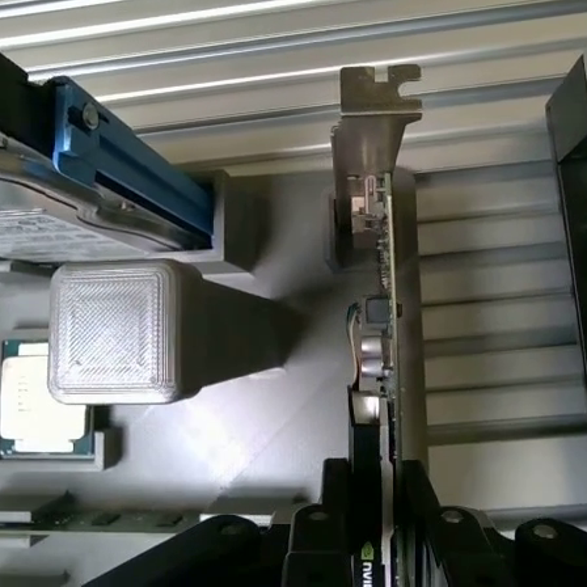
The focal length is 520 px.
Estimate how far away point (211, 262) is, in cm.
21.4
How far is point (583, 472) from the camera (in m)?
0.225
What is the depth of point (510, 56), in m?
0.250
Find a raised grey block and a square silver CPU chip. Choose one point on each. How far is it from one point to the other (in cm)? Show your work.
Raised grey block: pixel (117, 330), depth ≈ 10.3 cm
Square silver CPU chip: pixel (38, 409), depth ≈ 23.5 cm
Gap in the image plane ≈ 10.4 cm
Depth gap = 23.5 - 10.3 = 13.2 cm
Total distance = √(gap in the image plane² + depth gap²) = √(10.4² + 13.2²) = 16.8 cm
